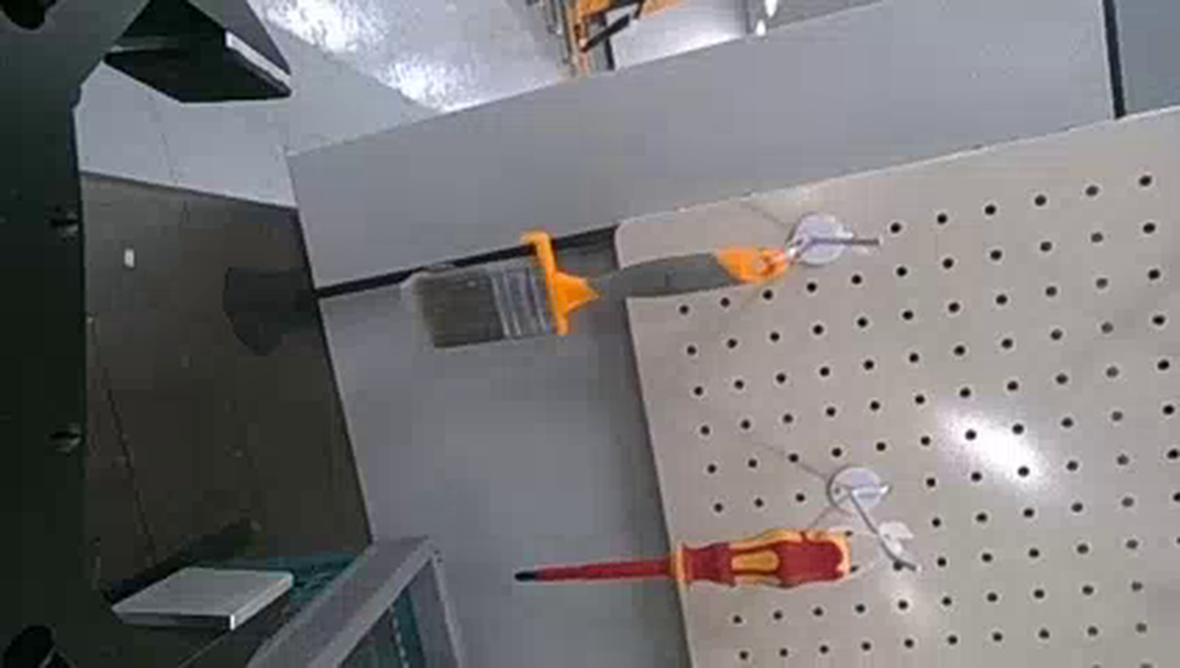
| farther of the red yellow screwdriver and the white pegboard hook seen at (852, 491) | white pegboard hook |
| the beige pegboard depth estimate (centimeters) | 39 |
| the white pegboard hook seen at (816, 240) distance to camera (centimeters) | 38 |
